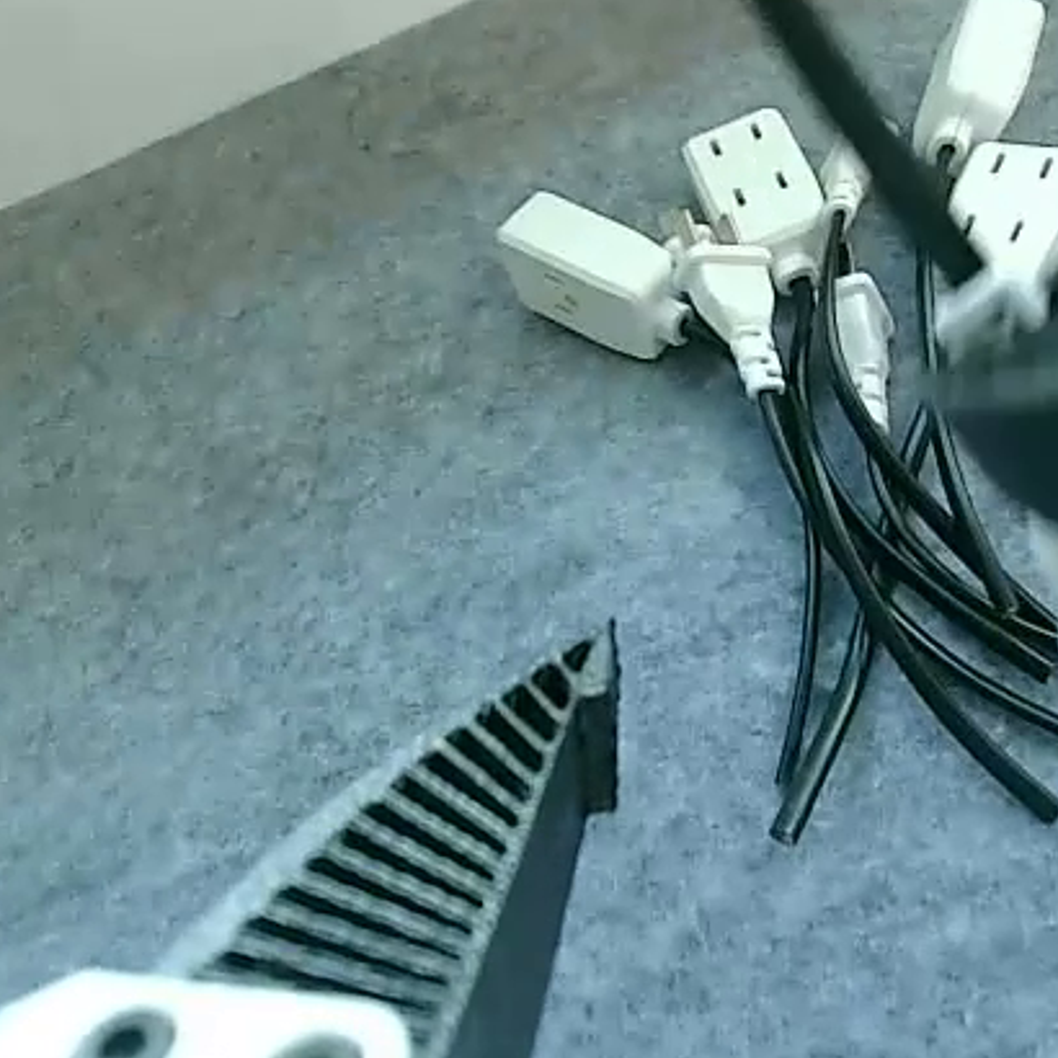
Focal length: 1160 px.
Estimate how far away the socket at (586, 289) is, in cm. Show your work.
Actual size ~ 3.1 cm
Endpoints: (567, 329), (619, 225)
Size in the image = sqrt((619 - 567)**2 + (329 - 225)**2) = 116 px
Depth = focal length * actual size / size in the image = 1160 * 3.1 / 116 = 31.0 cm
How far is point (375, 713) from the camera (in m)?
0.267
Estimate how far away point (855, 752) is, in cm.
23.3
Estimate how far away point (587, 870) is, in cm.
23.2
